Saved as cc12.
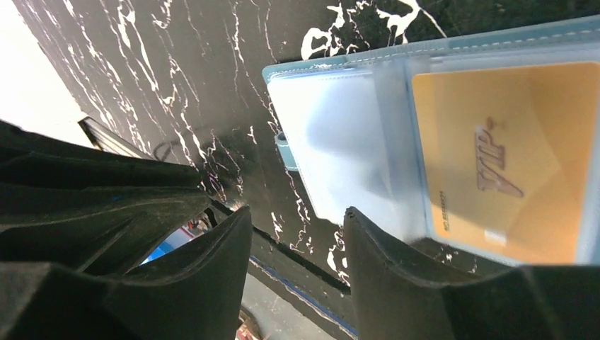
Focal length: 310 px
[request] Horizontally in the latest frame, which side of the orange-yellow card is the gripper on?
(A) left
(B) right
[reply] (A) left
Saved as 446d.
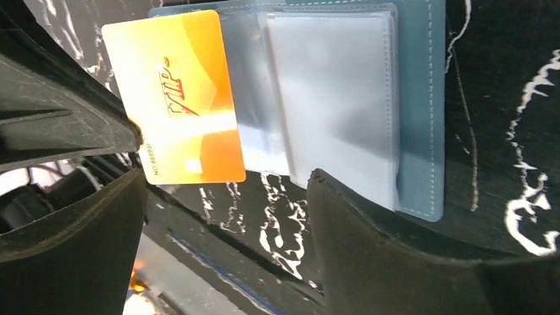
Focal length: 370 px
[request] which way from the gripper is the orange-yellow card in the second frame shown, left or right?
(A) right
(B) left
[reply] (B) left
